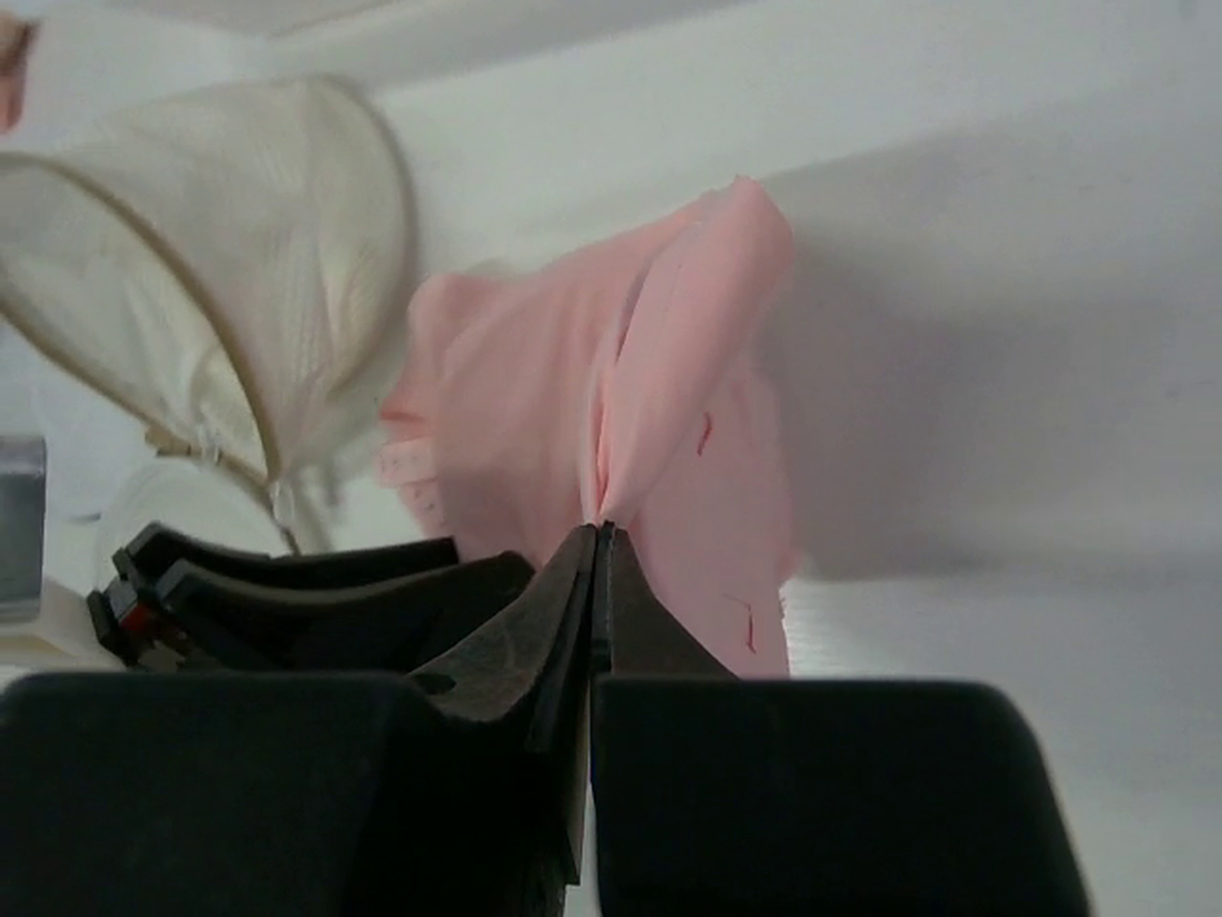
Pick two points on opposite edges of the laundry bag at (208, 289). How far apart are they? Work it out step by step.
Real size ≈ 17.1 cm
Endpoints: (208, 88), (208, 457)
Apparent size = 457 - 88 = 369 px
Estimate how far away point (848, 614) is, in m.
0.279
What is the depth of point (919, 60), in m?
0.263
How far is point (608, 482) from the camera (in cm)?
16.3
